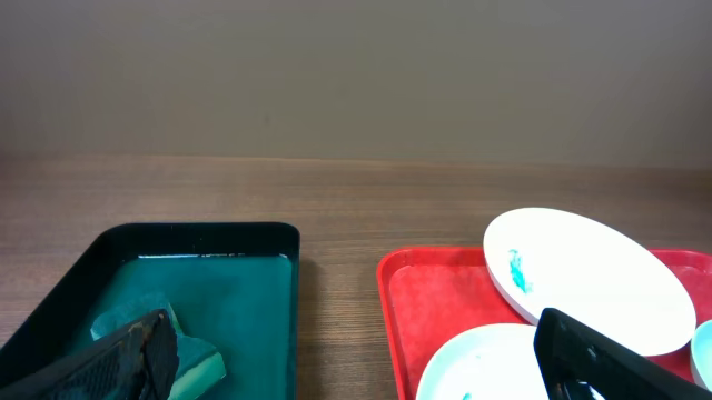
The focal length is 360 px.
Input: If this photo were printed and then turned round through a half circle, which side would the dark green narrow tray near <208, 262> be on, left or right?
Output: Right.
Input: If someone said the camera shows the green sponge near <201, 366> on the gripper's left, would you agree or disagree?
Output: Agree.
Input: If a crop mistakenly cut the part of the white plate near <567, 266> out of the photo, which half was kept, right or left?
Output: Left.
